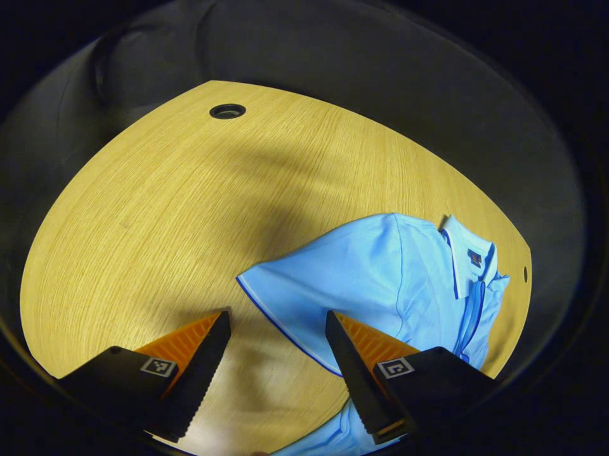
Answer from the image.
So is the pale wooden table located at (158, 209) further from the camera than 4 inches, would you say?
a: Yes
b: No
a

Please report the distance between the lens and the spot at (209, 356).
a: 1.7 inches
b: 0.9 inches
c: 6.6 inches
d: 3.4 inches
d

Is the spot at (193, 287) or the spot at (211, 175) the nearer one?
a: the spot at (211, 175)
b: the spot at (193, 287)
b

Please give distance of the pale wooden table located at (158, 209) from the light blue short-sleeved polo shirt located at (380, 278).
a: 9.1 inches
b: 16.2 inches
a

whats closer to the camera the spot at (315, 204) or the spot at (215, 353)
a: the spot at (315, 204)
b: the spot at (215, 353)
b

